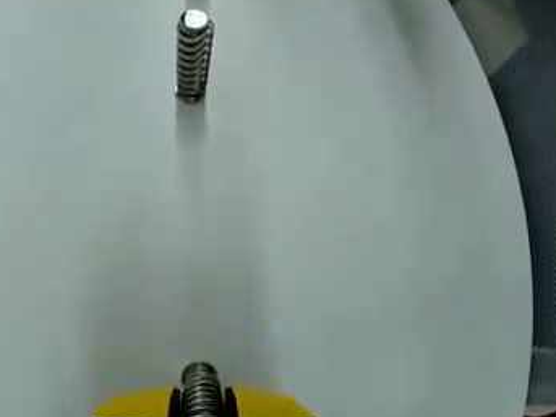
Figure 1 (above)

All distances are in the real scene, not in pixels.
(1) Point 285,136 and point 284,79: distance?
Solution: ~0.038 m
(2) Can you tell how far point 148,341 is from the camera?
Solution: ~0.141 m
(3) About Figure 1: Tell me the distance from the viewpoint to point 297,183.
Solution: ~0.179 m
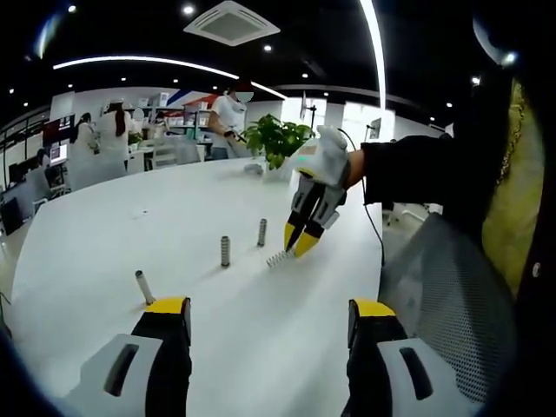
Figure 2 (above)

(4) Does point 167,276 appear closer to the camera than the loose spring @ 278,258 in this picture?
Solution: Yes
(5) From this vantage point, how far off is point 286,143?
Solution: ~0.780 m
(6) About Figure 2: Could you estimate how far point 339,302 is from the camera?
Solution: ~0.250 m
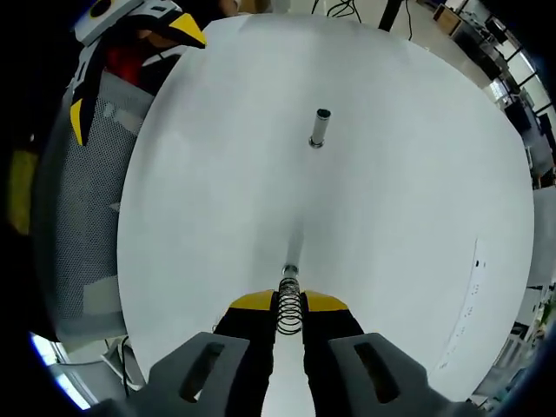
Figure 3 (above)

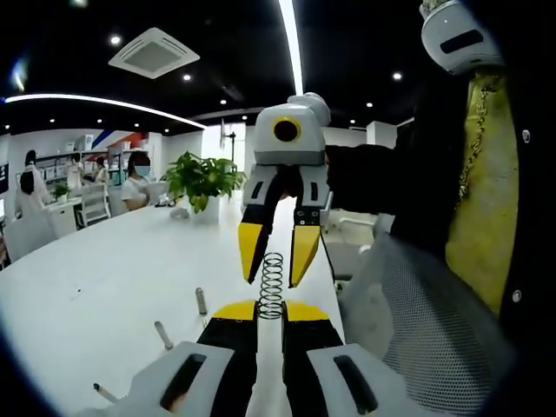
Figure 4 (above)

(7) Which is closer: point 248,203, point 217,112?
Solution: Point 248,203
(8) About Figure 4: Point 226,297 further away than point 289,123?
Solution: Yes
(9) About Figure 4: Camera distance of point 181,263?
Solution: ~0.457 m
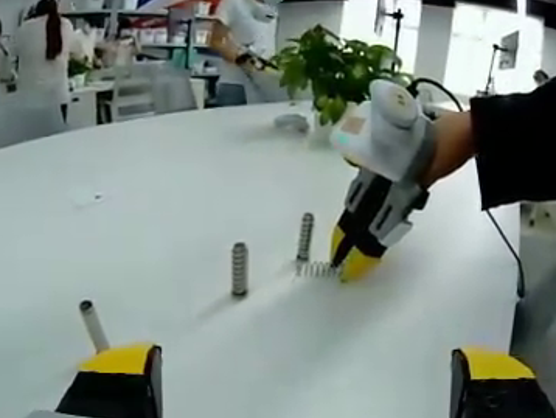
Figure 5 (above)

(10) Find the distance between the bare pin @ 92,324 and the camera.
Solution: ~0.201 m
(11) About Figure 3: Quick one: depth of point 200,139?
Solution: ~0.197 m
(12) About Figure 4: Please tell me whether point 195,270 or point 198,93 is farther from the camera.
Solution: Point 198,93
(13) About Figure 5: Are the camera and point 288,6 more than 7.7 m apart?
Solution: No
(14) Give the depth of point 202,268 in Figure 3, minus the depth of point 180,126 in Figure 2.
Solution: -4.003 m
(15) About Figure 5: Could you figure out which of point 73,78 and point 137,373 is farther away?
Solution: Point 73,78
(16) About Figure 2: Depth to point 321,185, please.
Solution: ~0.289 m
